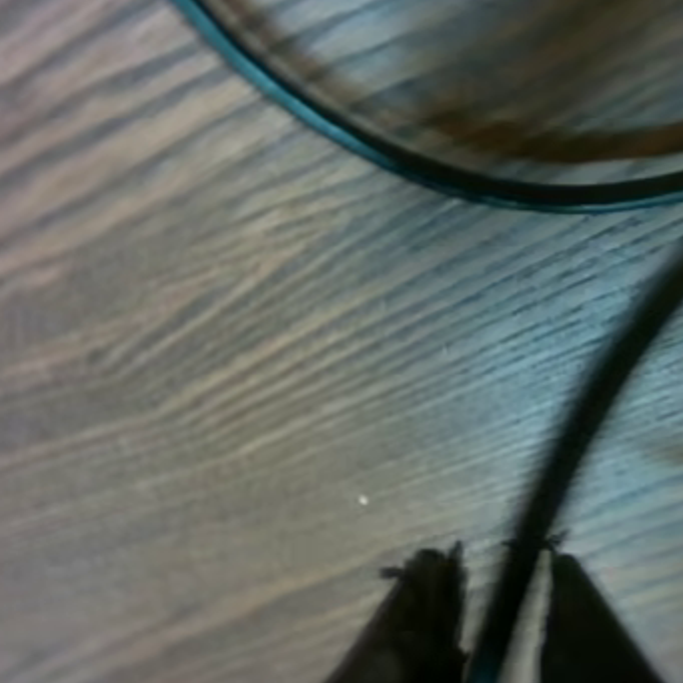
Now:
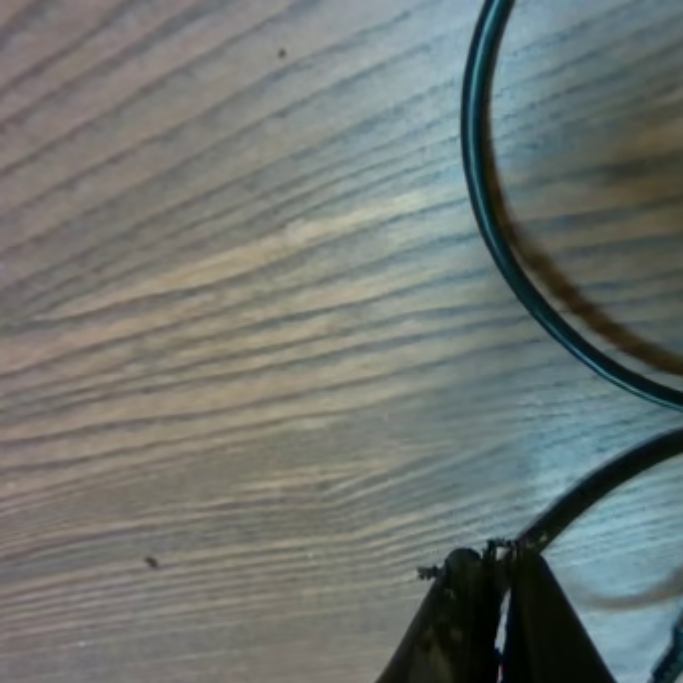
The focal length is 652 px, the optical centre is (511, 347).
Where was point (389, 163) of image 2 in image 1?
out of view
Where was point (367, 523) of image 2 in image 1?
[169, 394]
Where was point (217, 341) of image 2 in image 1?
out of view
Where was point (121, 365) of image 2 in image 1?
out of view
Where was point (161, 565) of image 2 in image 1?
out of view
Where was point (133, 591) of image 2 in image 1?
out of view
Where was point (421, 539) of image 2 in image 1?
[240, 404]
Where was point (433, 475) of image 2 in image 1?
[220, 320]
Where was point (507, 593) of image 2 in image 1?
on the gripper
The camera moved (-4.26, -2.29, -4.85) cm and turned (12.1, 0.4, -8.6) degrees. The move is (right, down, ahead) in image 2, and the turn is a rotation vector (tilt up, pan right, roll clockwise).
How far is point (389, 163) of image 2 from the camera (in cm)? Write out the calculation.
Match in image 1: out of view, so can't triangulate
Depth by eye ≈ 15.3 cm
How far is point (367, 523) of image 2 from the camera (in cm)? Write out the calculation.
Match in image 1: (169, 394)
Lens distortion: small
Without the rotation = (169, 394) rotated by (-12.1, -0.4, 8.6) degrees = (139, 482)
Parallax in x = 139 − 367 = -228 px
Pixels from centre = 139 − 511 = -372 px
Depth = (focal length × move right − pixels from centre × move ahead) / parallax = (652 × (-4.26) − (-372) × (-4.85)) / (-228) = (-2777.52 − 1804.2) / (-228) = -4581.72 / (-228) = 20.1 cm
